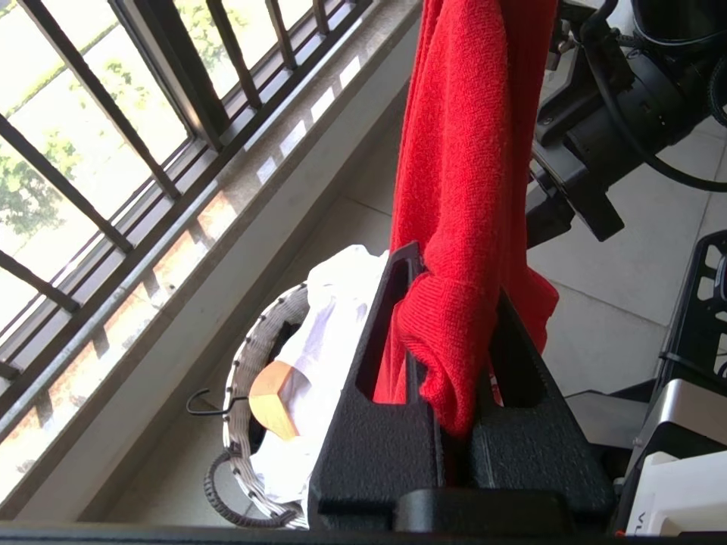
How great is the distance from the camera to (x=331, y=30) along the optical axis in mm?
1131

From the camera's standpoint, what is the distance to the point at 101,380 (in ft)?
2.786

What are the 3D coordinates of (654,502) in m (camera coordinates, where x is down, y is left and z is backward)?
(0.210, -0.266, -0.429)

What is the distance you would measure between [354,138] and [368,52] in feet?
0.670

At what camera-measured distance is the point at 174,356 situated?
0.968m

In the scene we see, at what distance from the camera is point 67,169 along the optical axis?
806mm

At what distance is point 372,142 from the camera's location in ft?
4.445

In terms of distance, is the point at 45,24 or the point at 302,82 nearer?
the point at 45,24

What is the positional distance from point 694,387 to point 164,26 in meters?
0.918

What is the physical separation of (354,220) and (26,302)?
72.3 cm

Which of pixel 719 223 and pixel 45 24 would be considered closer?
pixel 45 24

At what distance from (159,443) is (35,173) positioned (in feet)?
1.848

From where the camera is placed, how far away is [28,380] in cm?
81.9

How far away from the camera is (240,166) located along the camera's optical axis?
1.044m

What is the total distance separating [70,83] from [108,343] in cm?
42.6

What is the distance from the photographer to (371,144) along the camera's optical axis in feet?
4.454

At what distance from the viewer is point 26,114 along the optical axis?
738 millimetres

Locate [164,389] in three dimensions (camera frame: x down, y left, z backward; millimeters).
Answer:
(228, 387, -978)

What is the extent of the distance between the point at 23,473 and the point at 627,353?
3.646 feet

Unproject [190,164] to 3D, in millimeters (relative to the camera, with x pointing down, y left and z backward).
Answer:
(-212, 338, -989)
